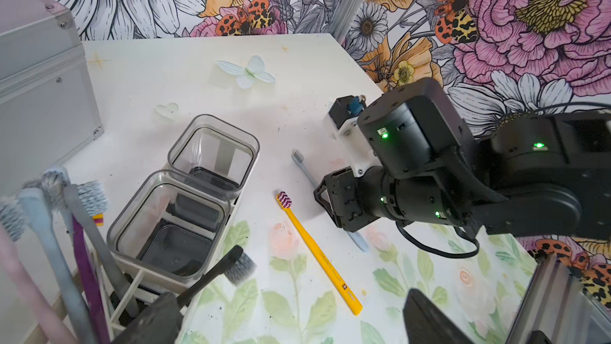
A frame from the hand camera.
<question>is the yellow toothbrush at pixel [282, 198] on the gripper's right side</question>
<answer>no</answer>
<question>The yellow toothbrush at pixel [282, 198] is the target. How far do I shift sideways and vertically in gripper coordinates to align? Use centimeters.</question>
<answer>left 1.6 centimetres / down 13.1 centimetres</answer>
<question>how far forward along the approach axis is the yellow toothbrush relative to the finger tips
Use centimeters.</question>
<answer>approx. 25.3 centimetres</answer>
